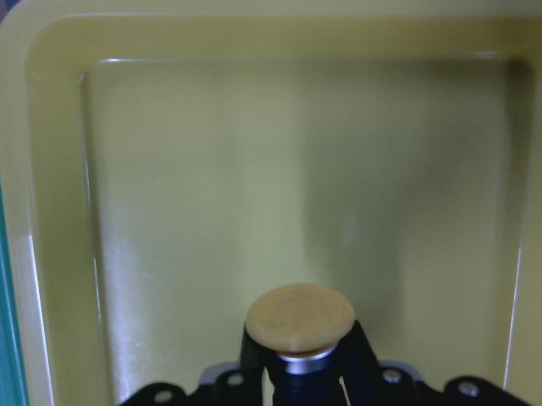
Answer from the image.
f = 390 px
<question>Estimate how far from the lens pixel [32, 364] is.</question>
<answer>180 mm.</answer>
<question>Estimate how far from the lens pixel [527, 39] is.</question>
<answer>182 mm.</answer>
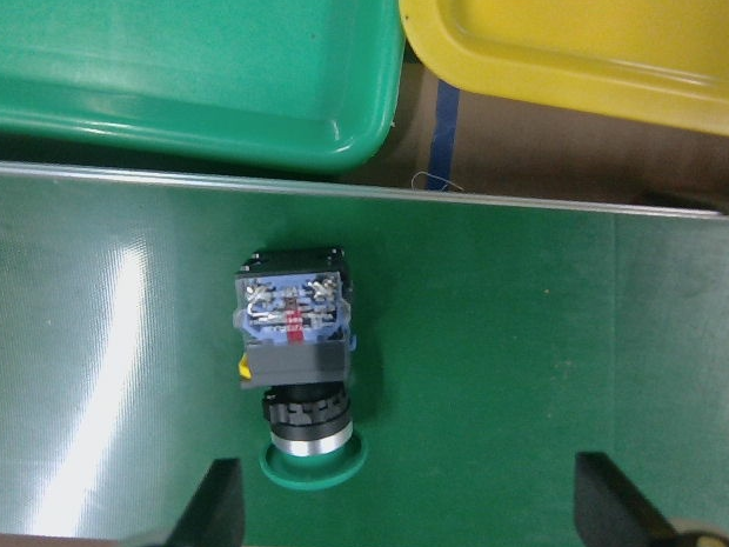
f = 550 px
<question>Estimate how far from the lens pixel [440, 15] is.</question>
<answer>210 mm.</answer>
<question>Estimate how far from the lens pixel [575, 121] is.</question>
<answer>250 mm.</answer>
